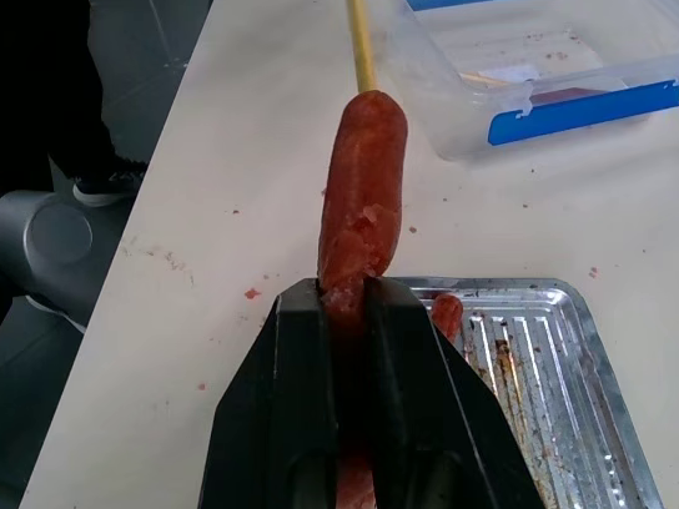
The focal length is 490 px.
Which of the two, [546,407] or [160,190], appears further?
[160,190]

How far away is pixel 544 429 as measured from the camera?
0.246m

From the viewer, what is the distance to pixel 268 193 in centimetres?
31.3

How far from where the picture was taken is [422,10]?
0.380m

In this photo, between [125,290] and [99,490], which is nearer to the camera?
[99,490]

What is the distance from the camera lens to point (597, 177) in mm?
348

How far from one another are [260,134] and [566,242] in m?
0.213

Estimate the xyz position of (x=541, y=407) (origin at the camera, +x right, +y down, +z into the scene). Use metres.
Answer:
(0.102, 0.078, 0.252)

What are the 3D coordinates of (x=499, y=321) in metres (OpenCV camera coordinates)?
(0.088, 0.037, 0.276)

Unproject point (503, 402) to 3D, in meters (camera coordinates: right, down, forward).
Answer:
(0.083, 0.075, 0.253)

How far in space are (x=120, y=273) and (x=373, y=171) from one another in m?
0.220

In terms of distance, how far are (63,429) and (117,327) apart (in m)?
0.055

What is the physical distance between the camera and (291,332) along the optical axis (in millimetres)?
71

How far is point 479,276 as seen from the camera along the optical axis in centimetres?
29.4

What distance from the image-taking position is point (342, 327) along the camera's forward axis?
8.0 centimetres

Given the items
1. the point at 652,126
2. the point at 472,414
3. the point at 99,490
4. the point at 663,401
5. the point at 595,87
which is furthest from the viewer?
the point at 652,126

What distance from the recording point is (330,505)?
6.0 cm

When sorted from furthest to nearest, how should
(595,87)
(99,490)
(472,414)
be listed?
(595,87) → (99,490) → (472,414)

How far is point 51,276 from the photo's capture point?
1.340ft

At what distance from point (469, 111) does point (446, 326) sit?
0.132 meters

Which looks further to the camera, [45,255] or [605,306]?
[45,255]

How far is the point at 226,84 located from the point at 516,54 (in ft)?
0.782

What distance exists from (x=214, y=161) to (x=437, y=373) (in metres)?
0.285
